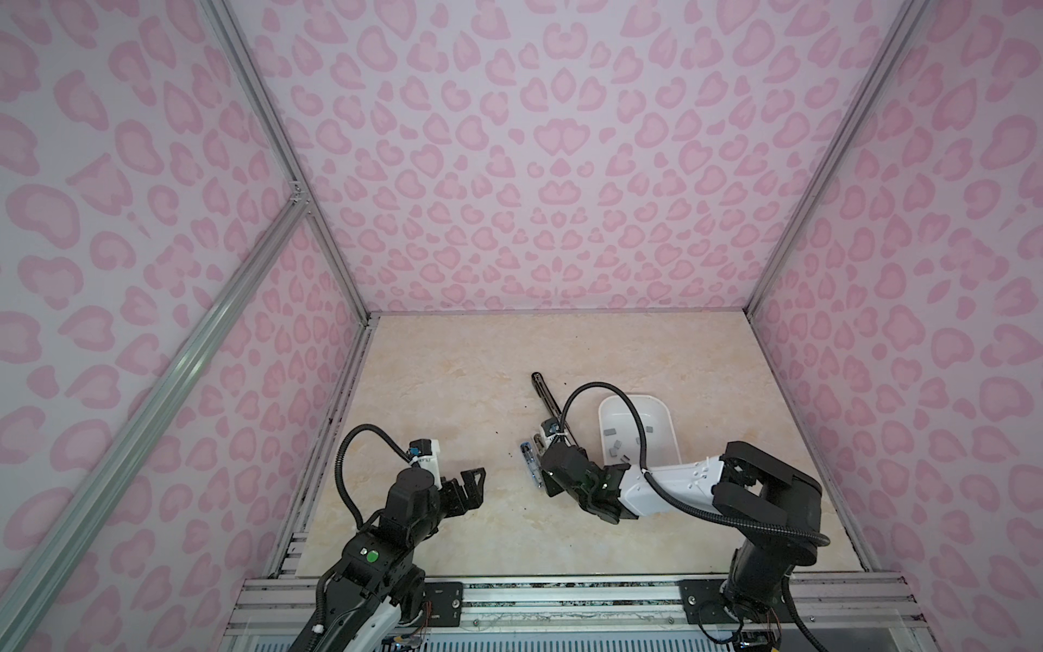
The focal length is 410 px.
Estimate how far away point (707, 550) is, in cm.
80.9
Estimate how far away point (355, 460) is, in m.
0.945
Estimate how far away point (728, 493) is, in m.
0.469
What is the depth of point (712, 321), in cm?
120.5
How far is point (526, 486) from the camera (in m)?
0.895
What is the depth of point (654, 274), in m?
1.174
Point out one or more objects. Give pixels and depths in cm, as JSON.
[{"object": "aluminium base rail", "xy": [839, 608], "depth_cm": 74.4}]
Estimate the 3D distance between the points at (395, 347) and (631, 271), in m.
0.712
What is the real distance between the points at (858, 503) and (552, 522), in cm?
66.9
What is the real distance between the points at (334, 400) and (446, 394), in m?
0.320
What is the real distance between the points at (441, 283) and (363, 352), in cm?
30.0
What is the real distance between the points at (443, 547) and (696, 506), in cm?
52.8
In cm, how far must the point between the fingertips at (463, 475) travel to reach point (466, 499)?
9.4
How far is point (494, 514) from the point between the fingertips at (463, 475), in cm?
12.0
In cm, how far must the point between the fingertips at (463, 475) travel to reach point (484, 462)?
12.4
